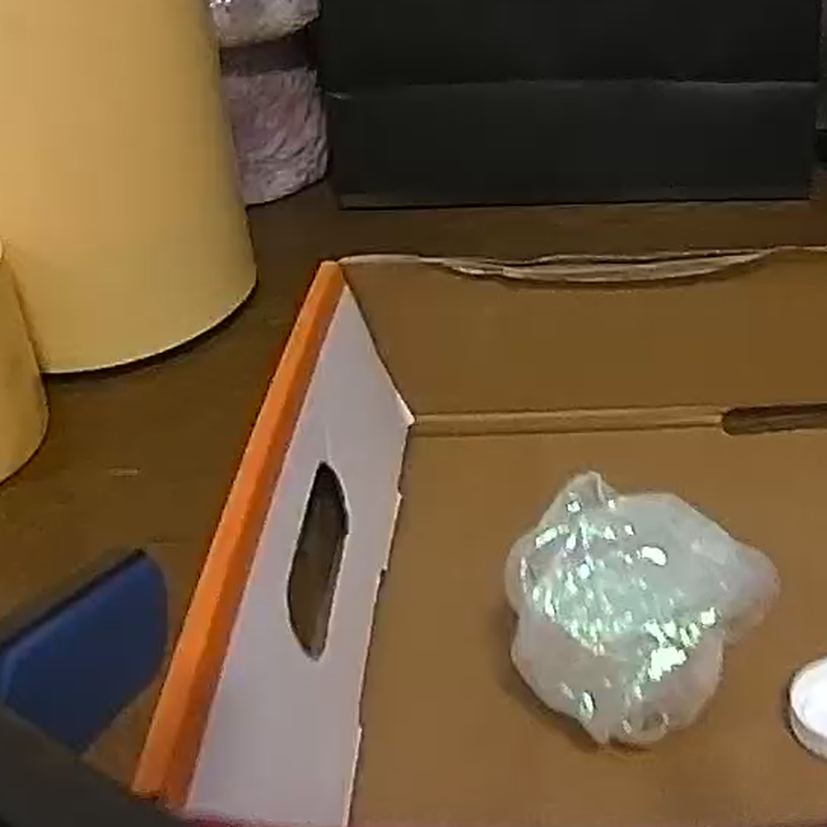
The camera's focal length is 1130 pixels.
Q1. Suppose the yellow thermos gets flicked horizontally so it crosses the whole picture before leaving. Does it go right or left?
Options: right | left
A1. right

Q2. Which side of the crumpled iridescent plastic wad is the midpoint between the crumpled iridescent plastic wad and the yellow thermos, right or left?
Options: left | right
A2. left

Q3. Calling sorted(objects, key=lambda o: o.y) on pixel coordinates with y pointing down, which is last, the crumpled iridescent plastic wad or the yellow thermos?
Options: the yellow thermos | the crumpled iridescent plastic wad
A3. the crumpled iridescent plastic wad

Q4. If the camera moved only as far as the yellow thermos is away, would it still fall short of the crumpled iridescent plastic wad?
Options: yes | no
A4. no

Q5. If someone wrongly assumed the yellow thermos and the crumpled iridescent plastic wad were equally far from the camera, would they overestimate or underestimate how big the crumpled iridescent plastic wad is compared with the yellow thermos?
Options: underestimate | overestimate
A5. overestimate

